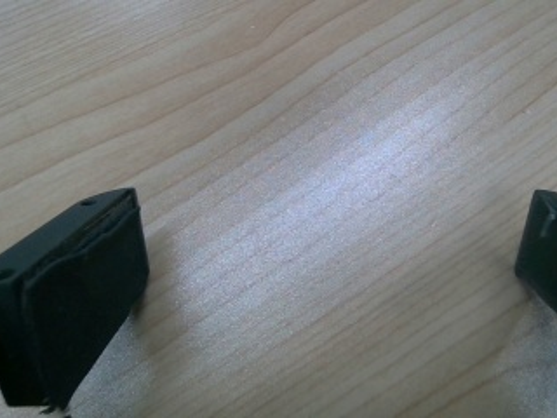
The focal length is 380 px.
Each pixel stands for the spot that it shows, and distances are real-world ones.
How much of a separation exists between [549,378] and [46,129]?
0.154 m

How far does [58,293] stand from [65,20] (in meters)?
0.113

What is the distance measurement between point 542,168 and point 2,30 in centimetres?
17.9

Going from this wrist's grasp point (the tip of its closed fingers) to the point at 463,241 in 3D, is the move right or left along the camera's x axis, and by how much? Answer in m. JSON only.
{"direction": "right", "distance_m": 0.032}

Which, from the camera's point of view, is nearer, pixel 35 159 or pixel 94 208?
pixel 94 208

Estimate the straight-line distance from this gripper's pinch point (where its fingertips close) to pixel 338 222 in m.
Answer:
0.007

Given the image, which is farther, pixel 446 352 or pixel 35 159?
pixel 35 159

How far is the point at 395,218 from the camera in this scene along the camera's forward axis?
0.103 meters

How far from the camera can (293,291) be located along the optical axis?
98 millimetres

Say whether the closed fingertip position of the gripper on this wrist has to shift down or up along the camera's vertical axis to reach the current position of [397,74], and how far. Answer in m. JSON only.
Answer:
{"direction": "up", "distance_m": 0.046}

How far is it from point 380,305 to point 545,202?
0.146 feet

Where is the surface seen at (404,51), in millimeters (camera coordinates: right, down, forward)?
(42, -53, 124)

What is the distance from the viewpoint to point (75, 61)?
12.7 cm

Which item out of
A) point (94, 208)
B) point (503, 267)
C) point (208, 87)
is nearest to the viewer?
point (94, 208)

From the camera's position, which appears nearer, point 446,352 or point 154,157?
point 446,352

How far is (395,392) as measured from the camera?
88 millimetres

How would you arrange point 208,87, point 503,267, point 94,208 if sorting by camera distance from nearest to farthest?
point 94,208 < point 503,267 < point 208,87

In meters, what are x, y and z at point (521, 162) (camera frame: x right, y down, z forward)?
(0.073, -0.014, 0.107)

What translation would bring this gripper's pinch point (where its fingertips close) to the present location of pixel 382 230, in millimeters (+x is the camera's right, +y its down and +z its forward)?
(10, 4, -8)

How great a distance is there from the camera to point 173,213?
107 millimetres

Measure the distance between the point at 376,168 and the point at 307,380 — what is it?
0.198 feet

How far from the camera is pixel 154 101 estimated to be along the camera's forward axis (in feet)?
0.395

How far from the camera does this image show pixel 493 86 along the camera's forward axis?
117 mm

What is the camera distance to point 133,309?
98 mm

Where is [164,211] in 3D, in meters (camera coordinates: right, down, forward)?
(-0.031, 0.001, 0.107)

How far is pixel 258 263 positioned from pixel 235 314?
0.046ft

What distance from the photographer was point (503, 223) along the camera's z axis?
0.101 m
